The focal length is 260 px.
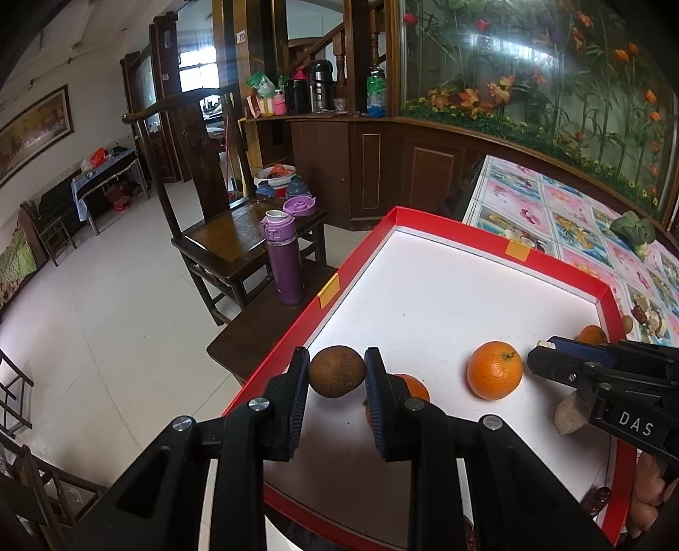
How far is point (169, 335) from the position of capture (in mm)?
1096

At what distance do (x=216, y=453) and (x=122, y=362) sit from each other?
1436 mm

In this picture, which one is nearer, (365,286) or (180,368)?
(365,286)

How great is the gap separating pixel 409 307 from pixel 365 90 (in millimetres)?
1533

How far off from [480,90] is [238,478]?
1.524 meters

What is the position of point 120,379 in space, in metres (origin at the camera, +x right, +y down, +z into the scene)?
(-1.059, 0.454, 0.892)

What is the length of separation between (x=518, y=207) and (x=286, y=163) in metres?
1.973

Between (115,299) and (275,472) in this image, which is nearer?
(275,472)

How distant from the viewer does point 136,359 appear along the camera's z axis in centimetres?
98.4

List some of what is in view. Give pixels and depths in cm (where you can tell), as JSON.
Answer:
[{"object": "larger orange", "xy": [495, 370], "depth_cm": 11.9}, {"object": "small orange", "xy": [414, 387]}, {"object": "red-walled tray", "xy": [352, 259], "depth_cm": 20.2}]

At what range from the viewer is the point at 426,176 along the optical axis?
52.57 inches

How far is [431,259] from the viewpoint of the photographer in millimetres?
237

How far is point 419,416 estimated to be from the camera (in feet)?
0.229

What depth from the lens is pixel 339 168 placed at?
4.710ft

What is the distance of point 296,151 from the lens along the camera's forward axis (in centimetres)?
151.0

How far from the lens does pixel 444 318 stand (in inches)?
7.24

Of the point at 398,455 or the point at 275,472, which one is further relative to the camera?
the point at 275,472

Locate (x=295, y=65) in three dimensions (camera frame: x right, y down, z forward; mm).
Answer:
(-302, -1624, 1393)
